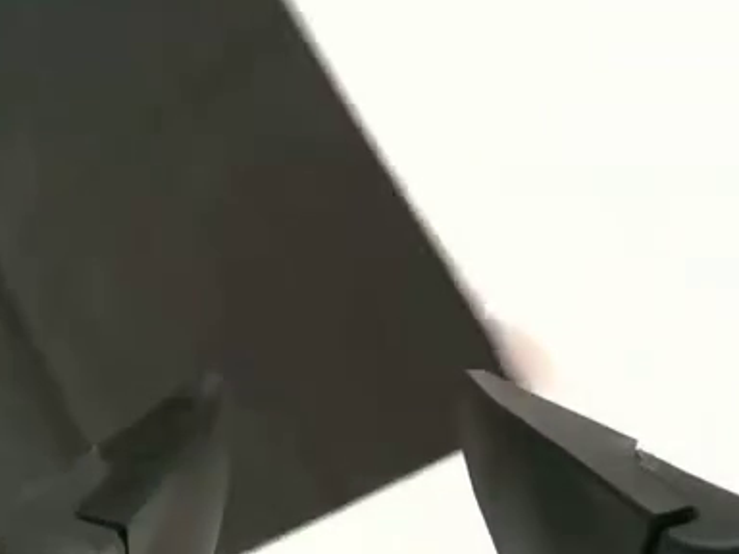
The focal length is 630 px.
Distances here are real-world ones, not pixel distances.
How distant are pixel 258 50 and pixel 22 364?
4.81 inches

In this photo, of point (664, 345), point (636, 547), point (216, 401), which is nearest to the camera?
point (636, 547)

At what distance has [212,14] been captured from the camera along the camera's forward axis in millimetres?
171

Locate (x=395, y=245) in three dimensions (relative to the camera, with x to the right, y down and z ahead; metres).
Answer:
(0.006, -0.008, 0.160)

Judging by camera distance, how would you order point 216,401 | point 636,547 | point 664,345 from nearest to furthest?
1. point 636,547
2. point 216,401
3. point 664,345

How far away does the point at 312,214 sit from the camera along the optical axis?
0.165 metres

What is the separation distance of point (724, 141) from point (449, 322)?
7.0 cm

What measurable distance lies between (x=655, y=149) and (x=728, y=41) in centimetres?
2.6

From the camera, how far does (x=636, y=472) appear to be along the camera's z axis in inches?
2.83

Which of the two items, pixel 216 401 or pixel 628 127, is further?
pixel 628 127

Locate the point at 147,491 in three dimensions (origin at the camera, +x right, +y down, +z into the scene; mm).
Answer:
(-24, 23, 63)

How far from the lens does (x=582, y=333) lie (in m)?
0.150

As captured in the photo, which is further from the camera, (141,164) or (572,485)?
(141,164)

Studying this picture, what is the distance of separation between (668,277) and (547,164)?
0.037 meters

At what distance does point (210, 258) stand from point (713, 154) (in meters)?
0.123

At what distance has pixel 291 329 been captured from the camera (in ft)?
0.543

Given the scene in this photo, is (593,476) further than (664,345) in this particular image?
No

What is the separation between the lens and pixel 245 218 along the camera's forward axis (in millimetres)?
169

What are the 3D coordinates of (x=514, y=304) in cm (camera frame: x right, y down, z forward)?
(3.4, 0.7, 15.3)

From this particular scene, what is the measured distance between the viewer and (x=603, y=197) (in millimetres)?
149

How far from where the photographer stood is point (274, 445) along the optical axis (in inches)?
6.56

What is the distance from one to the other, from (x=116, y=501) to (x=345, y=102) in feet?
0.408

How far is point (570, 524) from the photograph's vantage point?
0.247 feet
